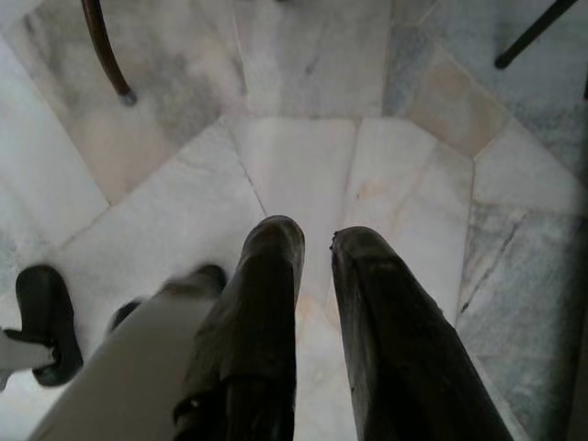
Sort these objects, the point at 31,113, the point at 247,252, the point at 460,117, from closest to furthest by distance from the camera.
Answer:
the point at 247,252 < the point at 31,113 < the point at 460,117

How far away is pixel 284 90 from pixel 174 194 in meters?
0.27

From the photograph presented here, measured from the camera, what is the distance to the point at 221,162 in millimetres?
655

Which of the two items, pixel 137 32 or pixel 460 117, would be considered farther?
pixel 460 117

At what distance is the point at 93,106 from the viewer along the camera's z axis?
24.33 inches

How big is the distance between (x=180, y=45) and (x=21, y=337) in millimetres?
532

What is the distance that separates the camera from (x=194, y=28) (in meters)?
0.64

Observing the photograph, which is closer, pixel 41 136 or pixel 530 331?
pixel 41 136

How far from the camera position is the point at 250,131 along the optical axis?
2.162ft

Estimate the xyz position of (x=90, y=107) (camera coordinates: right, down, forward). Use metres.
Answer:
(-0.334, -0.182, 0.617)

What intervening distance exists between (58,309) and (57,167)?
23.5cm

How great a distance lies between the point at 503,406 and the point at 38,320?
88.1cm

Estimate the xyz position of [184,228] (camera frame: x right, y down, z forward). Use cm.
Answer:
(-18.6, 2.1, 65.0)

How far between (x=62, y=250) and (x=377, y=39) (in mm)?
673

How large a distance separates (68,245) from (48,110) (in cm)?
22.6

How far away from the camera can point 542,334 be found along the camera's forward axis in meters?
0.75

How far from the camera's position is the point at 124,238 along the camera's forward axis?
63.6cm

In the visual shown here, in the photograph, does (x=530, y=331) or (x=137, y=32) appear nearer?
(x=137, y=32)

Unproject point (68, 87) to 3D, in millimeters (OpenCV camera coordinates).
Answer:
(-367, -213, 612)

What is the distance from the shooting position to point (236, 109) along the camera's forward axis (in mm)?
652

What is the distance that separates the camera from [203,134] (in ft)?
2.12

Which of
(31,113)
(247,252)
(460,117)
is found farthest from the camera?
(460,117)

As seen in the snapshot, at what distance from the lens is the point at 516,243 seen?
739mm
